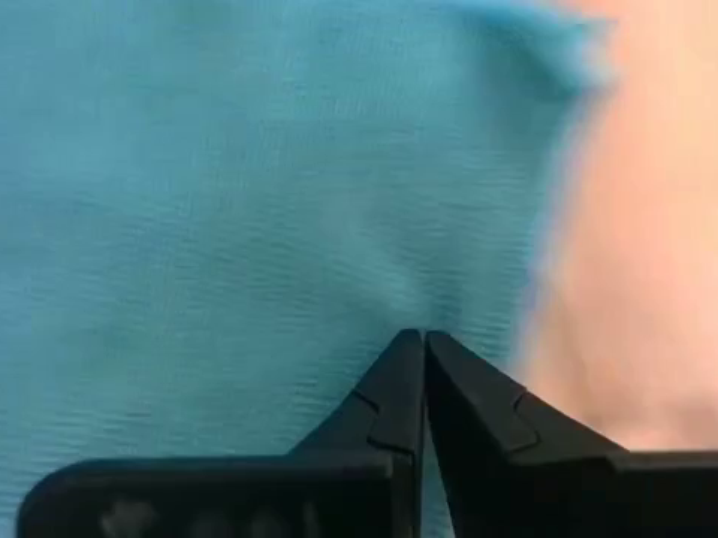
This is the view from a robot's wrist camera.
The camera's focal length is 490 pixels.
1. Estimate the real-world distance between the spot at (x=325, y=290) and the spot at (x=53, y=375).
2.5 inches
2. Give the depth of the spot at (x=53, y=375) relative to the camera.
4.4 inches
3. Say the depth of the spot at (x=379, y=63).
4.6 inches
